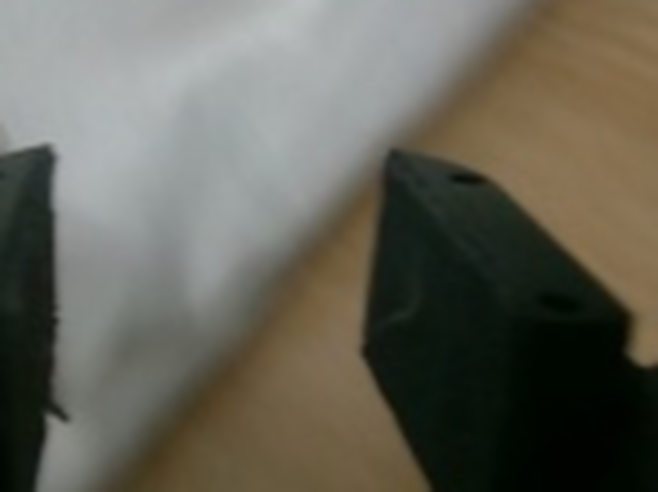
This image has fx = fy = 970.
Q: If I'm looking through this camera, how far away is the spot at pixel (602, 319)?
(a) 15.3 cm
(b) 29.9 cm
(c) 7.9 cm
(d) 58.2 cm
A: (c) 7.9 cm
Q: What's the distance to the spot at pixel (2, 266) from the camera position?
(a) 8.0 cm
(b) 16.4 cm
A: (a) 8.0 cm
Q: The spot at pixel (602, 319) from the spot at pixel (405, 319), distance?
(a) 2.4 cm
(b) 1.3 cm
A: (a) 2.4 cm
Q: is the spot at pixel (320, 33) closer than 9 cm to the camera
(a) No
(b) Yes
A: (a) No
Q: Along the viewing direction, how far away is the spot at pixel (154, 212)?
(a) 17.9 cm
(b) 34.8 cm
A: (a) 17.9 cm
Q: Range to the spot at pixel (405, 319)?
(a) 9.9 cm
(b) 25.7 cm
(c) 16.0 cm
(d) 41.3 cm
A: (a) 9.9 cm
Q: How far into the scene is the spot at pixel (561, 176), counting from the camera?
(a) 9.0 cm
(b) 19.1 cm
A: (b) 19.1 cm
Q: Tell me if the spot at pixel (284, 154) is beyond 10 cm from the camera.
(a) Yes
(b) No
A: (a) Yes
